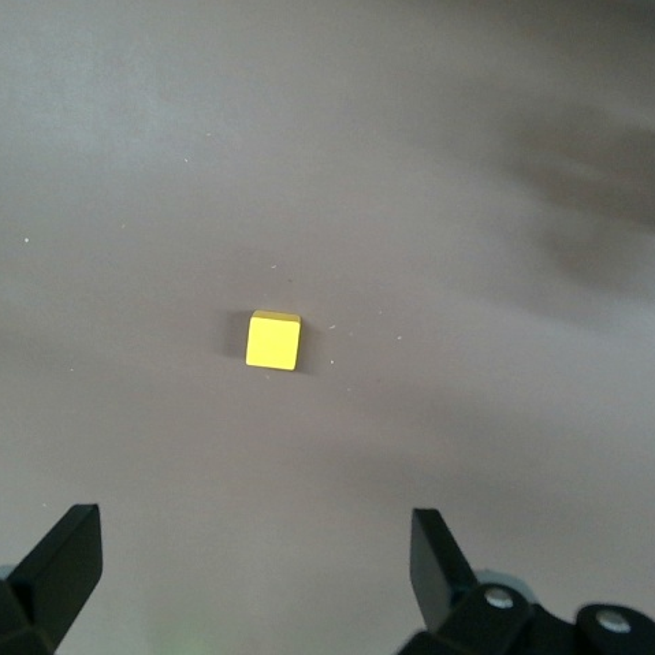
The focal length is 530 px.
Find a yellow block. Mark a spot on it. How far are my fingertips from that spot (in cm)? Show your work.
Where the fingertips would meet: at (261, 521), depth ~ 16.4 cm
Yellow block: at (275, 342), depth ~ 52.6 cm
Forward = object depth - fingertip depth = 52.6 - 16.4 = 36.2 cm
Right of the fingertips ~ -1.0 cm
Down from the fingertips ~ -4.6 cm
Straight-line distance = sqrt(forward**2 + right**2 + down**2) = sqrt(36.2**2 + (-1.0)**2 + (-4.6)**2) = 36.5 cm
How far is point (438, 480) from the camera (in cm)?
60.3
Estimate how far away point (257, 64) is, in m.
0.523
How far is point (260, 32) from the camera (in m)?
0.518
